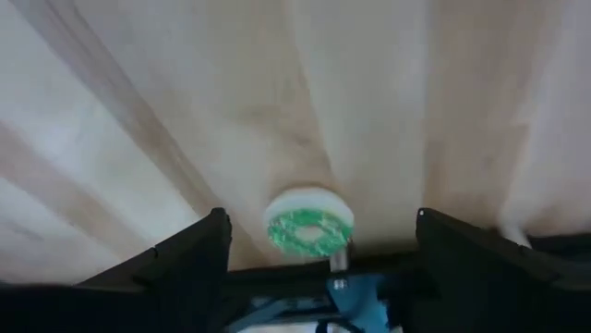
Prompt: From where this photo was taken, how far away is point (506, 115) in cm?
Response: About 12.4 cm

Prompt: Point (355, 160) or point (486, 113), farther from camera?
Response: Point (355, 160)

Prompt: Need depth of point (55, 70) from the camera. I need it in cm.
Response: About 11.9 cm

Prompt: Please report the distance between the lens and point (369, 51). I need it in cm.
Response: About 10.8 cm

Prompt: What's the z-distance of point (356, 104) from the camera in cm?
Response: About 12.4 cm

